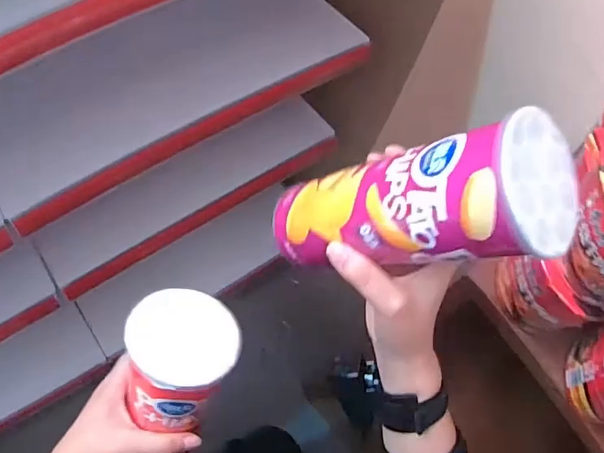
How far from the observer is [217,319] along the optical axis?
1.023ft

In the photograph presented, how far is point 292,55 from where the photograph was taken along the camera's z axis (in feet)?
2.529

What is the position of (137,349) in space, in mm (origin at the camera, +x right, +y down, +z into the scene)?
(-98, 75, 283)

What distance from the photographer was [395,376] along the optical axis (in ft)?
1.154

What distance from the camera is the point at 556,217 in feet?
0.712

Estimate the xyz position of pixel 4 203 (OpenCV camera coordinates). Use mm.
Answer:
(-414, -31, 609)

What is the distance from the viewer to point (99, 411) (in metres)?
0.348

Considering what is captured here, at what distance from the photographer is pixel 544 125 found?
221mm

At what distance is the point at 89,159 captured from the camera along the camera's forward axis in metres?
0.658

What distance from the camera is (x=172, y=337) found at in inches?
11.61

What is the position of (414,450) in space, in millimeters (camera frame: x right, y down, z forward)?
(92, 174, 356)

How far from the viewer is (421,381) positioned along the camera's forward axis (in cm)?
34.5

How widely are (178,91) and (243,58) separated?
0.391ft
